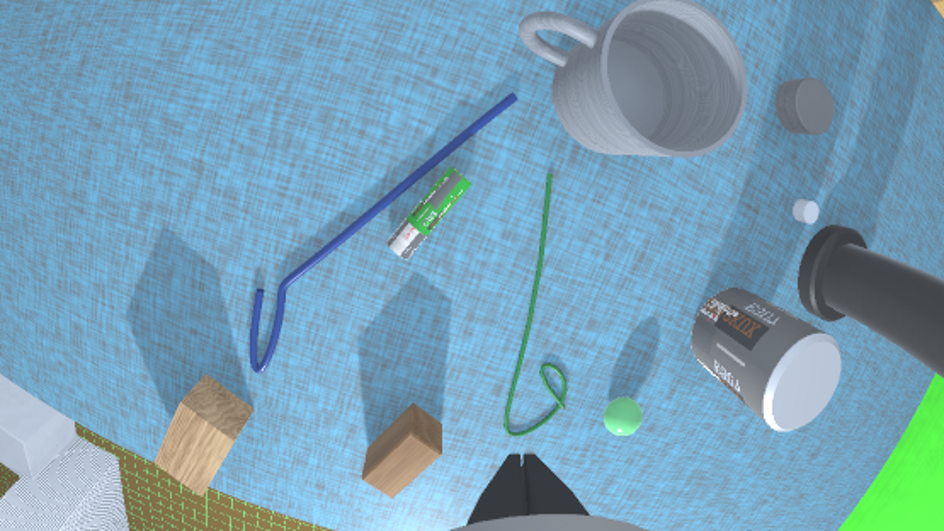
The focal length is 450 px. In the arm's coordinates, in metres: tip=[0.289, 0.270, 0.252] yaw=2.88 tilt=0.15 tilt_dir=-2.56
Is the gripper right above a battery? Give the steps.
Battery: pixel (429, 213)
Spot straight below the gripper: (477, 293)
Offset right in the image ≈ -0.031 m
Offset up in the image ≈ 0.059 m
Image right, in the arm's axes = (cos(yaw), sin(yaw)) = (cos(2.88), sin(2.88)) = (-0.966, 0.259)
Image up, in the arm's axes = (-sin(yaw), cos(yaw)) = (-0.259, -0.966)
Move = offset right * image right + offset up * image up = -0.031 * (-0.966, 0.259) + 0.059 * (-0.259, -0.966) = (0.015, -0.065) m
Target = tip + move = (0.289, 0.270) + (0.015, -0.065) = (0.304, 0.205) m
Distance to move = sqrt(0.015^2 + (-0.065)^2) = 0.067 m
Lined up (within 0.02 m)? 0.067 >= 0.02, so no
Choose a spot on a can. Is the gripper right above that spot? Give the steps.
Can: pixel (767, 358)
Spot straight below the gripper: (477, 293)
Offset right in the image ≈ 0.177 m
Offset up in the image ≈ -0.019 m
Image right, in the arm's axes = (cos(yaw), sin(yaw)) = (cos(2.88), sin(2.88)) = (-0.966, 0.259)
Image up, in the arm's axes = (-sin(yaw), cos(yaw)) = (-0.259, -0.966)
Move = offset right * image right + offset up * image up = 0.177 * (-0.966, 0.259) + (-0.019) * (-0.259, -0.966) = (-0.166, 0.064) m
Target = tip + move = (0.289, 0.270) + (-0.166, 0.064) = (0.123, 0.334) m
Distance to move = sqrt((-0.166)^2 + 0.064^2) = 0.178 m
Lined up (within 0.02 m)? 0.178 >= 0.02, so no
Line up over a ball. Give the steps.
Ball: pixel (623, 416)
Spot straight below the gripper: (477, 293)
Offset right in the image ≈ 0.109 m
Offset up in the image ≈ -0.093 m
Image right, in the arm's axes = (cos(yaw), sin(yaw)) = (cos(2.88), sin(2.88)) = (-0.966, 0.259)
Image up, in the arm's axes = (-sin(yaw), cos(yaw)) = (-0.259, -0.966)
Move = offset right * image right + offset up * image up = 0.109 * (-0.966, 0.259) + (-0.093) * (-0.259, -0.966) = (-0.081, 0.118) m
Target = tip + move = (0.289, 0.270) + (-0.081, 0.118) = (0.208, 0.388) m
Distance to move = sqrt((-0.081)^2 + 0.118^2) = 0.143 m
Already lined up (within 0.02 m)? 0.143 >= 0.02, so no
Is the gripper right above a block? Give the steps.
Block: pixel (403, 451)
Spot straight below the gripper: (477, 293)
Offset right in the image ≈ -0.057 m
Offset up in the image ≈ -0.102 m
Image right, in the arm's axes = (cos(yaw), sin(yaw)) = (cos(2.88), sin(2.88)) = (-0.966, 0.259)
Image up, in the arm's axes = (-sin(yaw), cos(yaw)) = (-0.259, -0.966)
Move = offset right * image right + offset up * image up = -0.057 * (-0.966, 0.259) + (-0.102) * (-0.259, -0.966) = (0.081, 0.084) m
Target = tip + move = (0.289, 0.270) + (0.081, 0.084) = (0.370, 0.354) m
Distance to move = sqrt(0.081^2 + 0.084^2) = 0.117 m
Lined up (within 0.02 m)? 0.117 >= 0.02, so no
